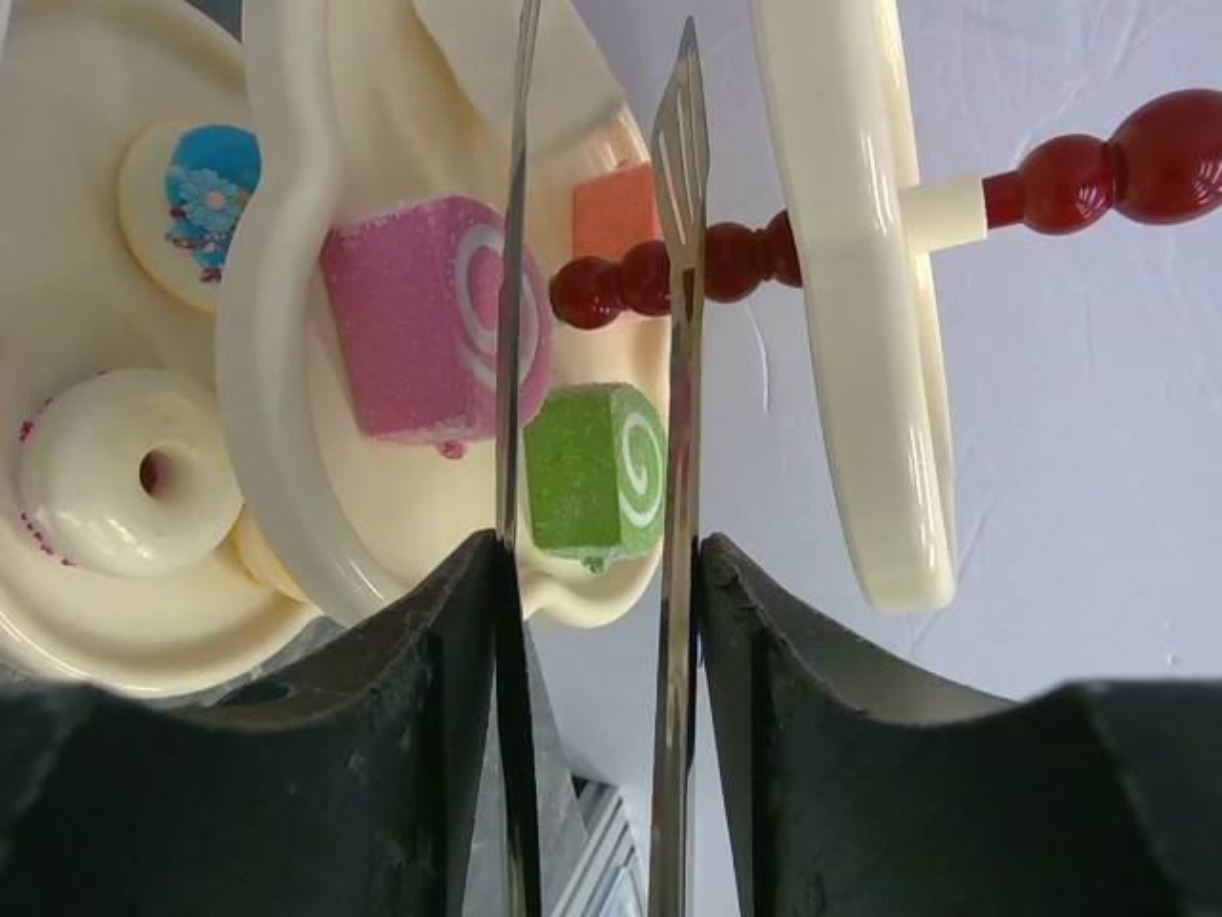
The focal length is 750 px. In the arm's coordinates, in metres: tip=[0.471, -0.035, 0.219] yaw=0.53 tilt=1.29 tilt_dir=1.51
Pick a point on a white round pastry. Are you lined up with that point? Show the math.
White round pastry: at (128, 488)
Going straight down, the gripper lands at: (365, 542)
Offset right in the image: about 0.006 m, after correcting for the viewing angle (in raw pixels, the point is left of the landing spot)
Offset up in the image: about 0.014 m
Image right, in the arm's axes = (cos(yaw), sin(yaw)) = (cos(0.53), sin(0.53)) = (0.863, 0.506)
Image up, in the arm's axes = (-sin(yaw), cos(yaw)) = (-0.506, 0.863)
Move = offset right * image right + offset up * image up = 0.006 * (0.863, 0.506) + 0.014 * (-0.506, 0.863) = (-0.002, 0.015) m
Target = tip + move = (0.471, -0.035) + (-0.002, 0.015) = (0.469, -0.020) m
Length of the move = sqrt((-0.002)^2 + 0.015^2) = 0.015 m
Lined up (within 0.02 m)? 0.015 < 0.02, so yes
